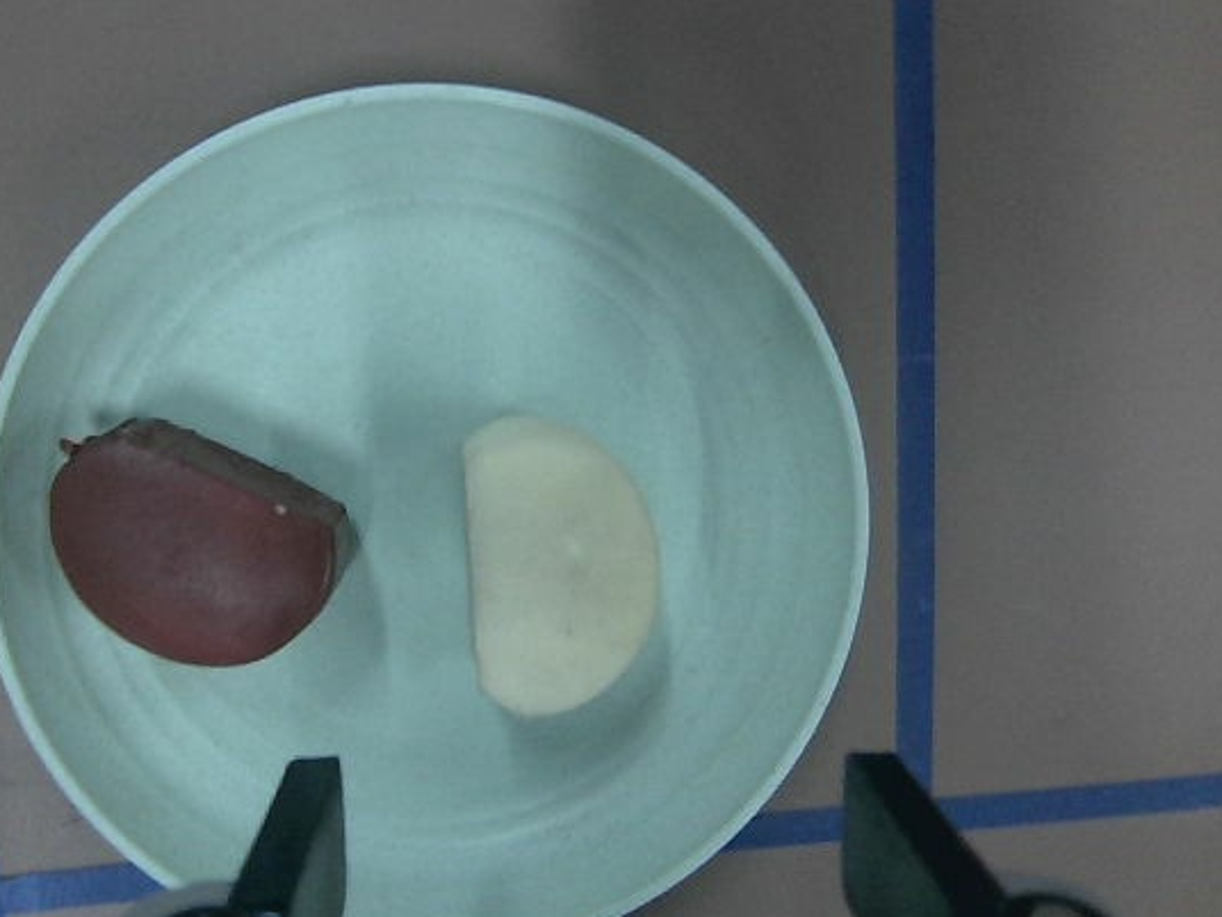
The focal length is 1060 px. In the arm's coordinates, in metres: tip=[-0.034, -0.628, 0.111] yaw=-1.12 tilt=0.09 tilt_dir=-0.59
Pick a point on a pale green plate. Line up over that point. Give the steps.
Pale green plate: at (377, 270)
Going straight down, the gripper lands at: (544, 670)
Error right in the image: about -0.034 m
Error up in the image: about 0.088 m
Image right, in the arm's axes = (cos(yaw), sin(yaw)) = (cos(-1.12), sin(-1.12)) = (0.436, -0.900)
Image up, in the arm's axes = (-sin(yaw), cos(yaw)) = (0.900, 0.436)
Move = error right * image right + error up * image up = -0.034 * (0.436, -0.900) + 0.088 * (0.900, 0.436) = (0.064, 0.069) m
New position = tip + move = (-0.034, -0.628) + (0.064, 0.069) = (0.030, -0.559) m
Length of the move = sqrt(0.064^2 + 0.069^2) = 0.094 m
Already lined up (within 0.02 m)? 0.094 >= 0.02, so no
